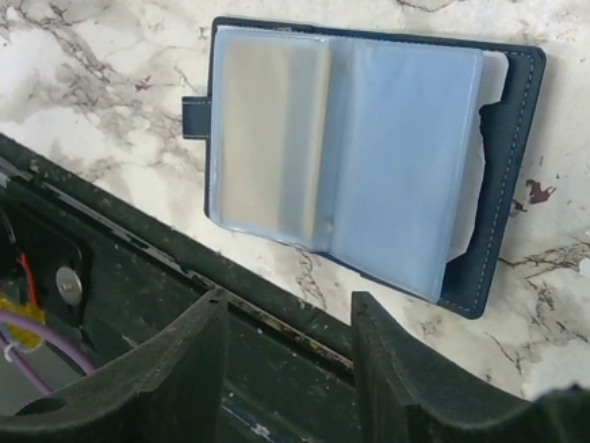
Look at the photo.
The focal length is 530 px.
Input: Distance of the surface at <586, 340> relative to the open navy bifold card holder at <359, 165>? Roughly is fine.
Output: approximately 112 mm
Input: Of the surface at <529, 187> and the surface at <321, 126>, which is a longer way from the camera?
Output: the surface at <321, 126>
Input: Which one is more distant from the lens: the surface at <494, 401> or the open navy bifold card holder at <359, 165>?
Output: the open navy bifold card holder at <359, 165>
